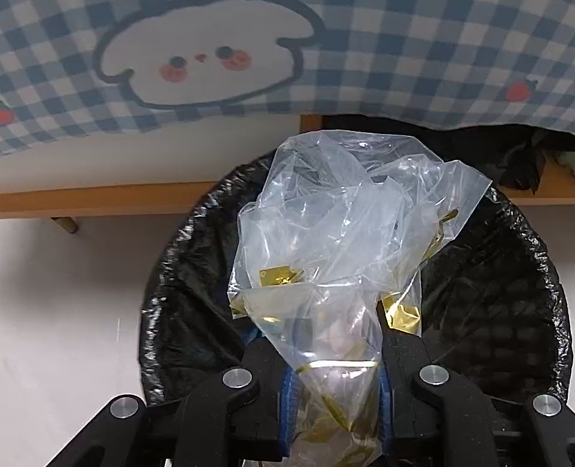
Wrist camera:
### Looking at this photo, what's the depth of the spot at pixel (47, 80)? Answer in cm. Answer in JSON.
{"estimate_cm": 17.8}

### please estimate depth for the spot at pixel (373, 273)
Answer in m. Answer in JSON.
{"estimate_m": 0.089}

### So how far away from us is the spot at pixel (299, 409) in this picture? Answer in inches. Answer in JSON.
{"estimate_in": 3.2}

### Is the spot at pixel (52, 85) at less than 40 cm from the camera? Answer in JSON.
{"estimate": true}

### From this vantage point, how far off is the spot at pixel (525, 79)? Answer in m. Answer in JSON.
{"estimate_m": 0.185}

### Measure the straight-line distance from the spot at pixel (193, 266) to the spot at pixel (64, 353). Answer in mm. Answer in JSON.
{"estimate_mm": 366}

